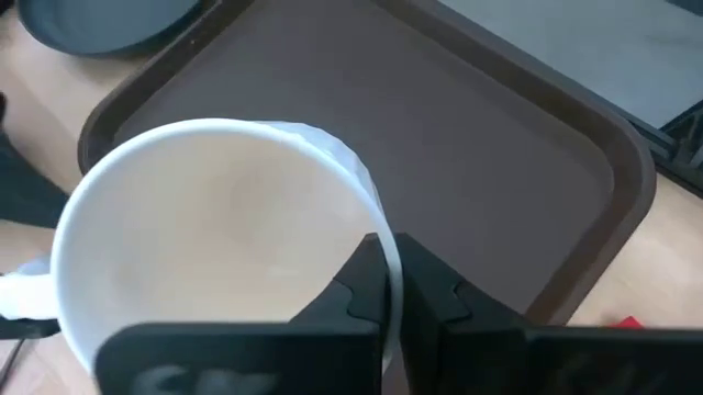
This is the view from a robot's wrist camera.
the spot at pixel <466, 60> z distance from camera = 345 mm.
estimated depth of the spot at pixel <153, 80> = 374 mm.
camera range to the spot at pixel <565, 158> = 306 mm.
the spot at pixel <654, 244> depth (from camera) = 277 mm.
